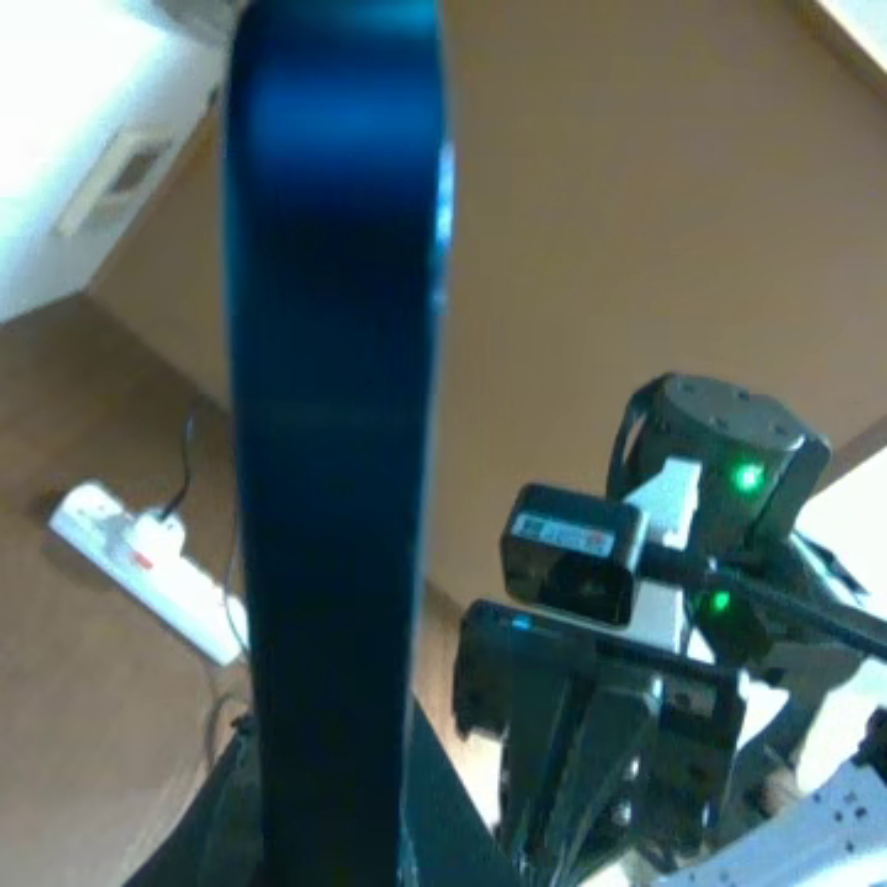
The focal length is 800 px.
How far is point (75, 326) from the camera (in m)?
0.97
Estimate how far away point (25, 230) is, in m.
0.74
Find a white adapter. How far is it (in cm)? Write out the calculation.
Location: (134, 543)
Opposite edges: (136, 594), (184, 535)
Size in the image = sqrt((184 - 136)^2 + (594 - 535)^2) = 76 px
Actual size ≈ 6.6 cm
Distance = focal length * actual size / size in the image = 800 * 6.6 / 76 = 69.5 cm
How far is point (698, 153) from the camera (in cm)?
85.3
